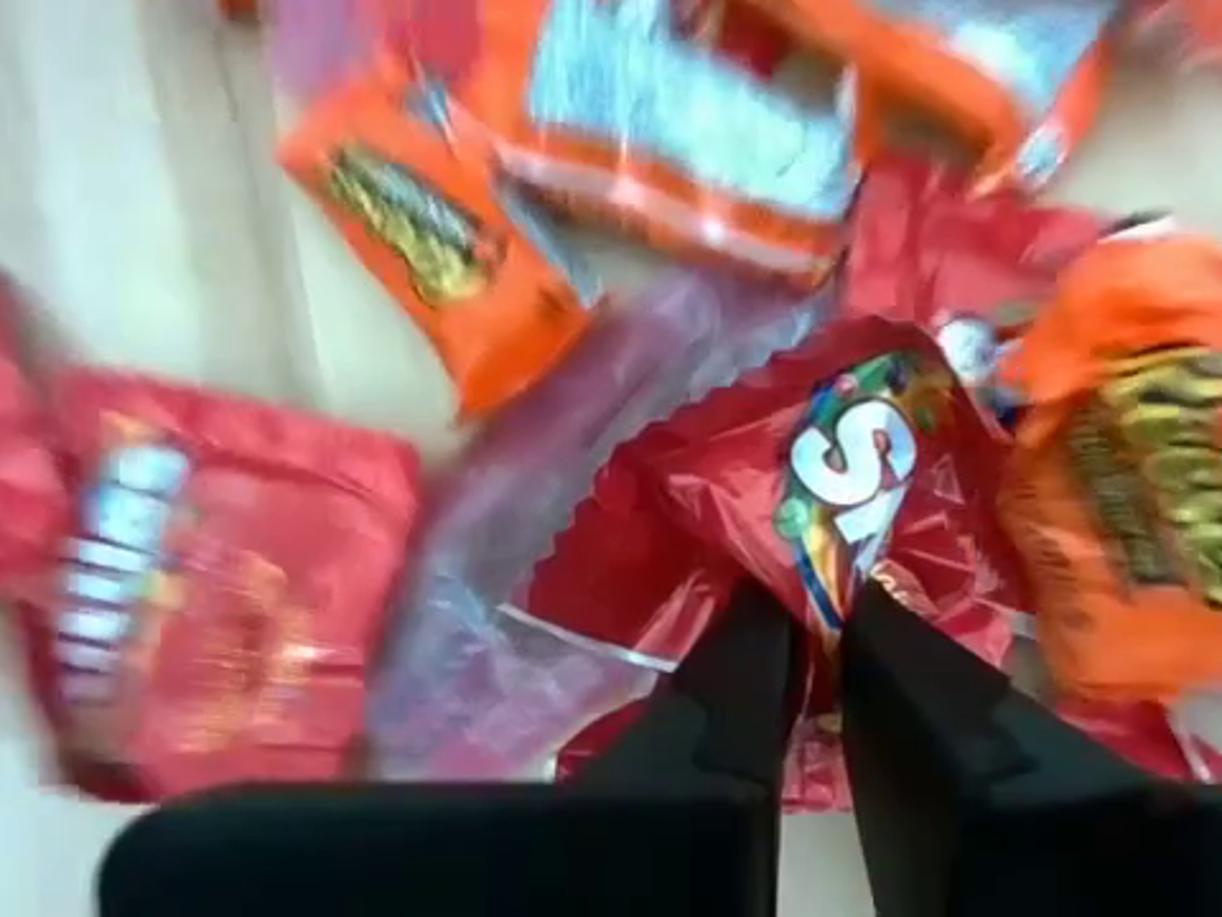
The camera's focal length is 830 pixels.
Prompt: If y grows downward from the top of the photo, does the red packet at column 202, row 622 have a smaller y than the orange packet at column 495, row 291?
[1] no
[2] yes
Response: 1

Prompt: If the robot visits the red packet at column 202, row 622 first and then the orange packet at column 495, row 291, which way does it travel between them, right or left?
[1] left
[2] right
Response: 2

Prompt: On the horizontal interval spanning the centers of the red packet at column 202, row 622 and the orange packet at column 495, row 291, which end, right or left, is the red packet at column 202, row 622 at?
[1] right
[2] left
Response: 2

